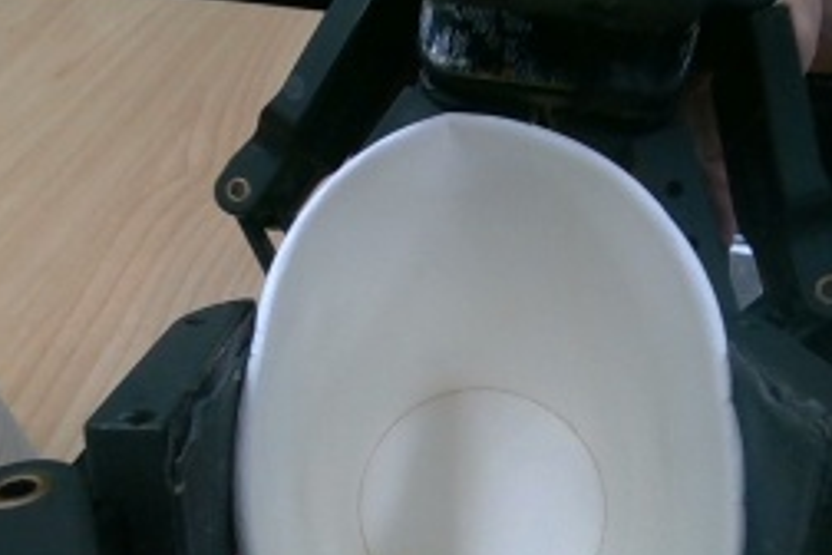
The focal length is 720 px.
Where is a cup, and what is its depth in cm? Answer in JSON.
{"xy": [483, 464], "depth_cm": 12.5}
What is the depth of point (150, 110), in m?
0.39
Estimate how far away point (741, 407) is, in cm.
8.7
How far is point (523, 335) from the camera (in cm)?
11.8
